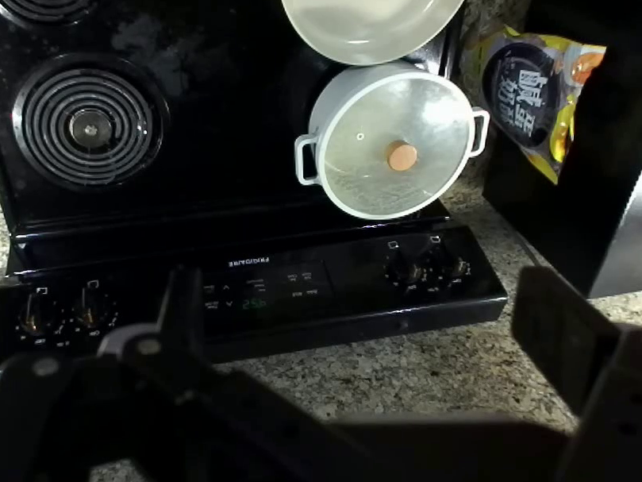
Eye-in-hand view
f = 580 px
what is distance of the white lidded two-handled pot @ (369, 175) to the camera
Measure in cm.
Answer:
89.5cm.
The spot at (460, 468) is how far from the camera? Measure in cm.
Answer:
8.9cm.
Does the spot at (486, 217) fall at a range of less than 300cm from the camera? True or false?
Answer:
True.
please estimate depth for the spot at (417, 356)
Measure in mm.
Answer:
927mm.
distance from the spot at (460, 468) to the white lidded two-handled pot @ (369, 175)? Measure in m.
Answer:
0.819m.
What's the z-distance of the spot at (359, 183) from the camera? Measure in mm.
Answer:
891mm.
